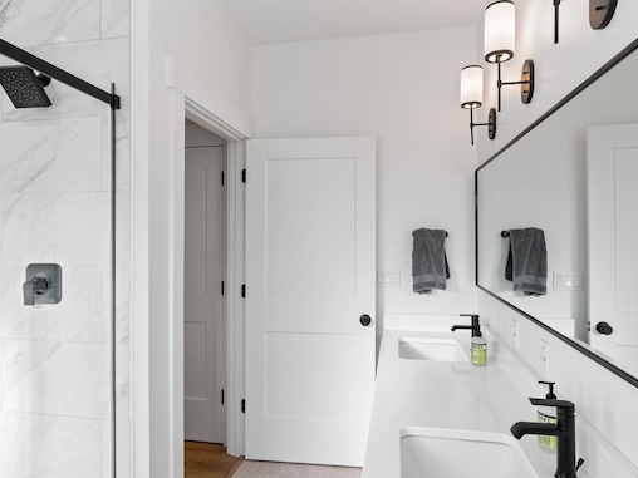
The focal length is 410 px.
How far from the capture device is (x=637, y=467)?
2.65 feet

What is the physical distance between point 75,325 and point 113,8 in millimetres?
1189

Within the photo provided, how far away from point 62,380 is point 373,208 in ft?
5.63

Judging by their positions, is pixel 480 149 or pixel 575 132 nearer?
pixel 575 132

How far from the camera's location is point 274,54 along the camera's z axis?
2699 mm

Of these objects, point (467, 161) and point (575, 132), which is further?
point (467, 161)

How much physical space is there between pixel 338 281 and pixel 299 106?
3.83 ft

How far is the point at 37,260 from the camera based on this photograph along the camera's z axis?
60.3 inches

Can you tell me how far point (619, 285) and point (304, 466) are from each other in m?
2.21

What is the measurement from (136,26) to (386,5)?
134 cm

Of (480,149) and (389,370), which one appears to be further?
(480,149)

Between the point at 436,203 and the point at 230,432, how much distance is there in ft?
6.39

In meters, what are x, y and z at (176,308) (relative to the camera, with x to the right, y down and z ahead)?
(-0.57, 0.28, 1.68)

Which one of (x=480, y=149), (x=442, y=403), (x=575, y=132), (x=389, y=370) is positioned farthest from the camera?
(x=480, y=149)

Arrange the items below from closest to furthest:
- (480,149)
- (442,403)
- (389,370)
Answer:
(442,403) < (389,370) < (480,149)

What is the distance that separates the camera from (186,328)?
2894mm

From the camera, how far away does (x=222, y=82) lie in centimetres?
223

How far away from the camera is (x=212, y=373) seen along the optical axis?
2.86 m

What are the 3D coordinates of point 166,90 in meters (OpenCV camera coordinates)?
(-0.61, -0.59, 1.66)

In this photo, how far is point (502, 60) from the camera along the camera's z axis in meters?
1.54

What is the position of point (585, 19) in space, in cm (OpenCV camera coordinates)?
(68, -56, 102)

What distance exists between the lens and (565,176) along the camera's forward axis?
3.75 ft

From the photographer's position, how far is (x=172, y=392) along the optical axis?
1.65 meters
